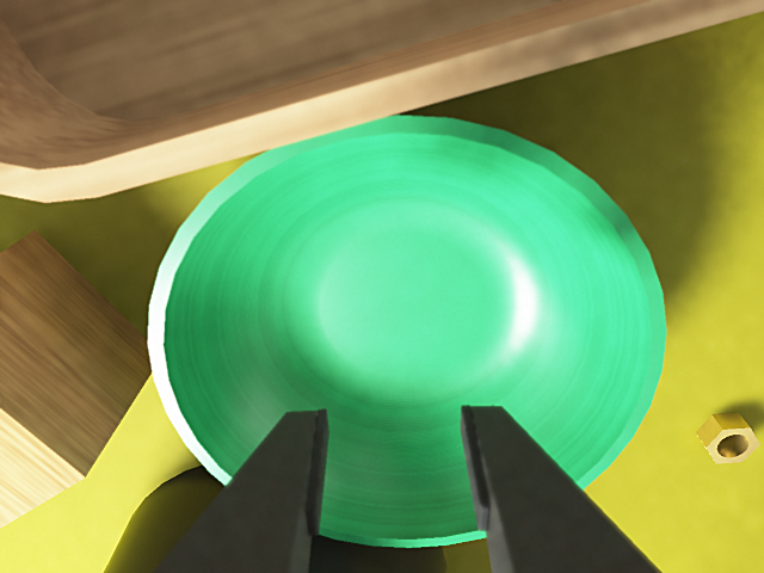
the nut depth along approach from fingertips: 48 mm.
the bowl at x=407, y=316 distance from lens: 150 mm.
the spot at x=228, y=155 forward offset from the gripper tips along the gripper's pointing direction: 16 mm.
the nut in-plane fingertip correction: 101 mm right; 54 mm down.
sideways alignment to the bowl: 5 mm right.
